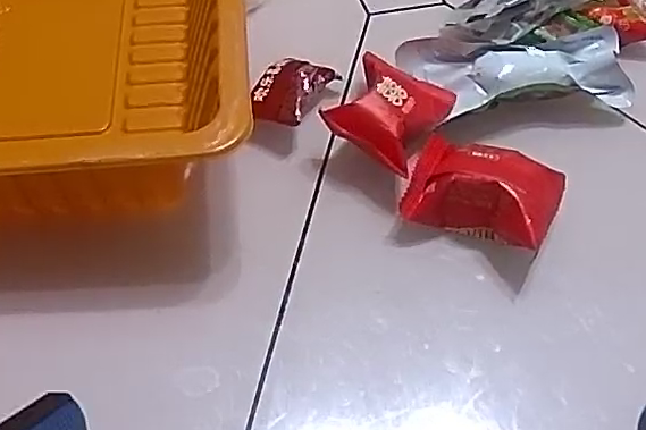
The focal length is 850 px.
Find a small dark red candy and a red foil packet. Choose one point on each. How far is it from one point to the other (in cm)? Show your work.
Small dark red candy: at (487, 192), depth ≈ 34.3 cm
Red foil packet: at (285, 90), depth ≈ 38.7 cm
Difference in the image plane ≈ 9.8 cm
Depth difference = 38.7 - 34.3 = 4.4 cm
Distance = sqrt(difference in the image plane^2 + depth difference^2) = sqrt(9.8^2 + 4.4^2) = 10.7 cm
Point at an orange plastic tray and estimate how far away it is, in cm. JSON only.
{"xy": [15, 33], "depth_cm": 41.6}
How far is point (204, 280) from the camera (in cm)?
34.0
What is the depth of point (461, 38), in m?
0.433
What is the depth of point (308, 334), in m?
0.330
